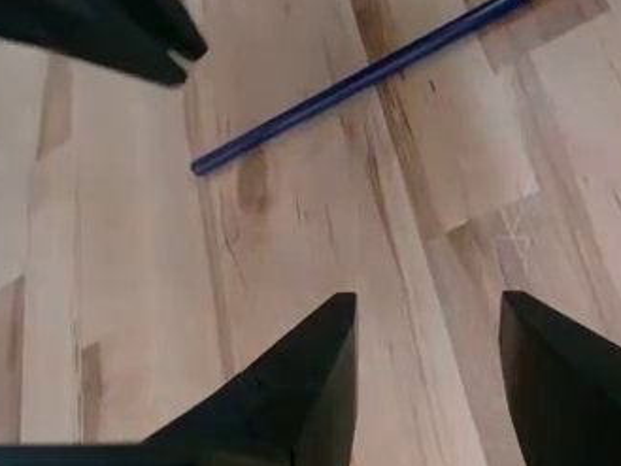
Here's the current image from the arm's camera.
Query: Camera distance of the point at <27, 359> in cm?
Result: 32.3
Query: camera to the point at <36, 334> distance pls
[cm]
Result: 32.4
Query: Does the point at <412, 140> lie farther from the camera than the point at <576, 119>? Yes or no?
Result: yes
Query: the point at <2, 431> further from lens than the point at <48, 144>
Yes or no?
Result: no
